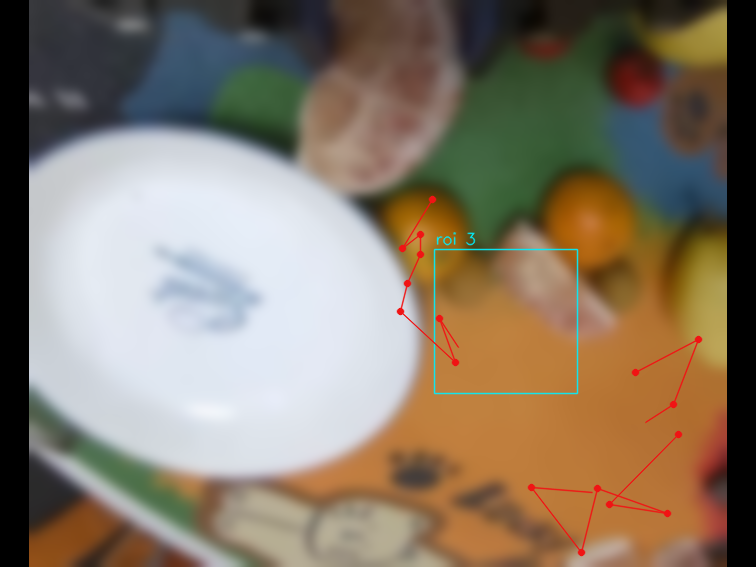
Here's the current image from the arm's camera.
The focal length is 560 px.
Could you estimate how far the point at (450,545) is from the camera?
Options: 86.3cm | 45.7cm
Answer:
45.7cm
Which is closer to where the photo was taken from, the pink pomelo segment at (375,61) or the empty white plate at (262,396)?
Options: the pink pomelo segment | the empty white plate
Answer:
the pink pomelo segment
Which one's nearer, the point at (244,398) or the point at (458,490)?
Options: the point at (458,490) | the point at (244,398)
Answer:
the point at (244,398)
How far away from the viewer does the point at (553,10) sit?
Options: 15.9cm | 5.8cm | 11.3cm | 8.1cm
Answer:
8.1cm
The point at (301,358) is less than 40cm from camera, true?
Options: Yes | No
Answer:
Yes
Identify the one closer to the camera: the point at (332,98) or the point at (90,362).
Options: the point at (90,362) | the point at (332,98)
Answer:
the point at (332,98)
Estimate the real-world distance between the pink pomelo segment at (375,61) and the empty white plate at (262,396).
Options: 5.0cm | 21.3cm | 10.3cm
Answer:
21.3cm
